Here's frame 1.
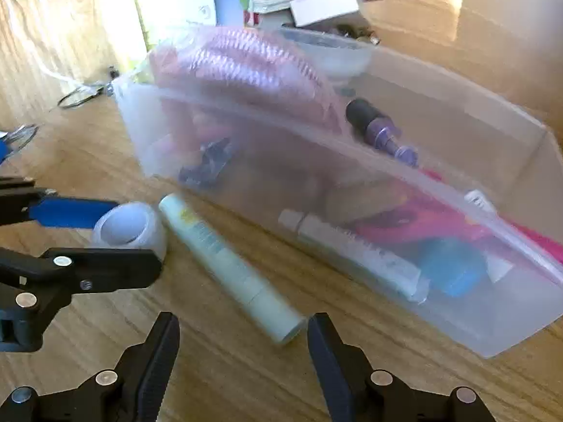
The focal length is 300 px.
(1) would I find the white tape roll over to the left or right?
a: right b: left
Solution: b
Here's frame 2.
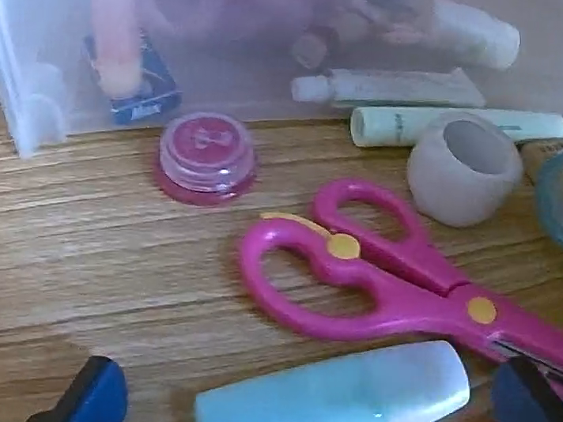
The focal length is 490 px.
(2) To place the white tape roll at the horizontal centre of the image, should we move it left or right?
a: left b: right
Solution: a
